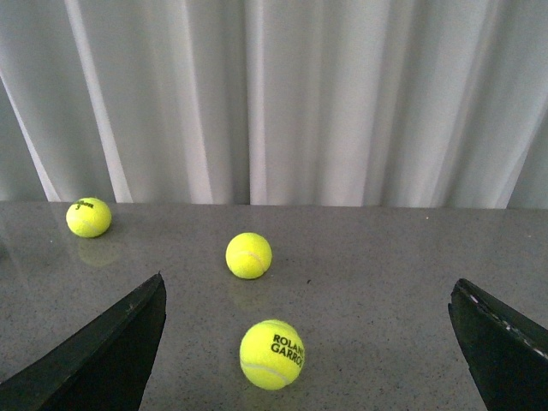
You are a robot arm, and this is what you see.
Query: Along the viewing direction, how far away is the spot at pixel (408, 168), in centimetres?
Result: Maybe 68.4 centimetres.
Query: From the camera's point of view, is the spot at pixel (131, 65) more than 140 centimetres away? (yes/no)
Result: no
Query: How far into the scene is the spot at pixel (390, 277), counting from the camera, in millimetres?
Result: I'd say 513 millimetres.
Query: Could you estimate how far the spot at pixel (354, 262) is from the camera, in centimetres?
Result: I'd estimate 54.5 centimetres.
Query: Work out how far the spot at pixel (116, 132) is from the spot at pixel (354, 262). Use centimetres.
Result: About 48.1 centimetres.
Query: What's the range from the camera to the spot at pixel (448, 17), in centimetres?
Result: The camera is 53.7 centimetres from the spot at pixel (448, 17).
